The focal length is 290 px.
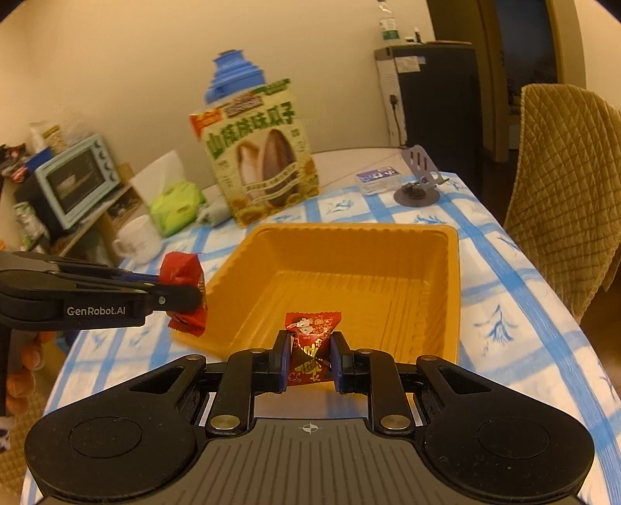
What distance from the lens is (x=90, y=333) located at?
426mm

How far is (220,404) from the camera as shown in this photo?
63 millimetres

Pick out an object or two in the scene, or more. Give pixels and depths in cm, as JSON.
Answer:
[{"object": "light blue toaster oven", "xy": [74, 181], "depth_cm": 90.3}]

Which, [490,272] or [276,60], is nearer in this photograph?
[490,272]

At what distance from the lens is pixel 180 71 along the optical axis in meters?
0.911

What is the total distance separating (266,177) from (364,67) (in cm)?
80.4

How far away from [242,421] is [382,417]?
0.032 m

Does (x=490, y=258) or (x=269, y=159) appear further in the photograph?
(x=269, y=159)

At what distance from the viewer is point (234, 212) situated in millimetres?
536

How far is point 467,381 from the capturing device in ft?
0.234

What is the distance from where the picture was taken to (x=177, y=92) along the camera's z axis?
0.968 metres

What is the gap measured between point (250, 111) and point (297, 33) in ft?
2.432

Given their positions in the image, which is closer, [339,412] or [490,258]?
[339,412]

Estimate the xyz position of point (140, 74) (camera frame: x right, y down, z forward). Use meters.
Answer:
(-0.734, -0.840, 0.884)

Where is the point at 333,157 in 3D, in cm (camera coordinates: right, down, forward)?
(6.3, -30.8, 76.2)

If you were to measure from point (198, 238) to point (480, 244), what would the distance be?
523 millimetres

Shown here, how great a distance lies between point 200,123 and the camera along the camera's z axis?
1.363ft

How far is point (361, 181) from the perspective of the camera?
53.0 cm
